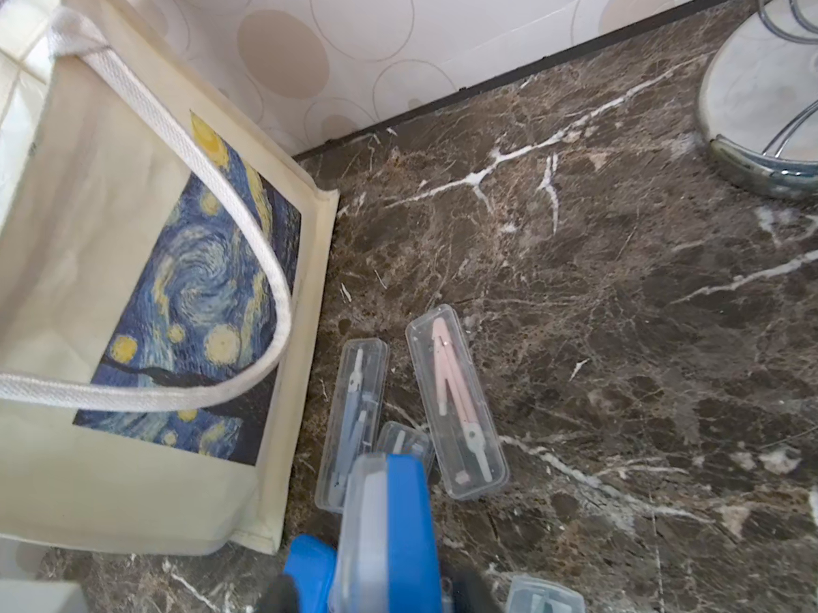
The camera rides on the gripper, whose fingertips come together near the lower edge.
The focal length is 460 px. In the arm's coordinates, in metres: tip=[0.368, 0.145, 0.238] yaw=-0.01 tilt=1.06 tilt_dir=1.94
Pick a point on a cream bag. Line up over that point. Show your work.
Cream bag: pixel (97, 185)
Spot straight below the gripper: (376, 595)
Gap right in the image ~ -0.176 m
Gap up in the image ~ 0.186 m
Image right, in the arm's axes = (cos(yaw), sin(yaw)) = (cos(-0.01), sin(-0.01)) = (1.000, -0.010)
Image up, in the arm's axes = (-sin(yaw), cos(yaw)) = (0.010, 1.000)
Move = gap right * image right + gap up * image up = -0.176 * (1.000, -0.010) + 0.186 * (0.010, 1.000) = (-0.174, 0.188) m
Target = tip + move = (0.368, 0.145) + (-0.174, 0.188) = (0.194, 0.333) m
Length of the move = sqrt((-0.174)**2 + 0.188**2) = 0.256 m
Already lined up (within 0.02 m)? 0.256 >= 0.02, so no
